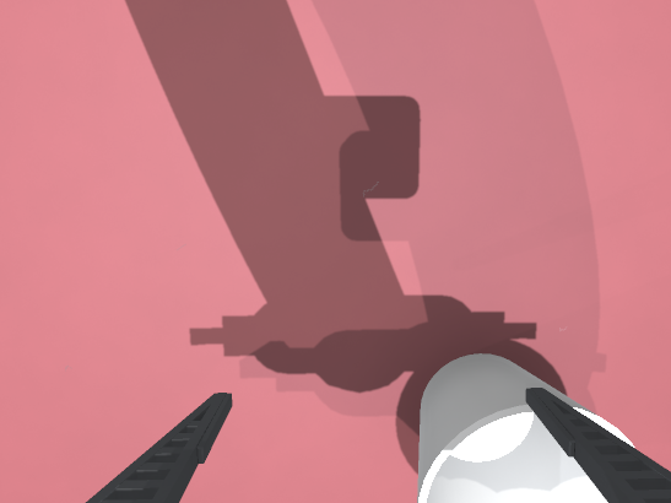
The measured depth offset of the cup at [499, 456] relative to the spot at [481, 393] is 2.4 inches.
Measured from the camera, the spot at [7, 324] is 9.8 inches away.
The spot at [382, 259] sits 9.4 inches from the camera.
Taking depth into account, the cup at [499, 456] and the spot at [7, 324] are 10.2 inches apart.
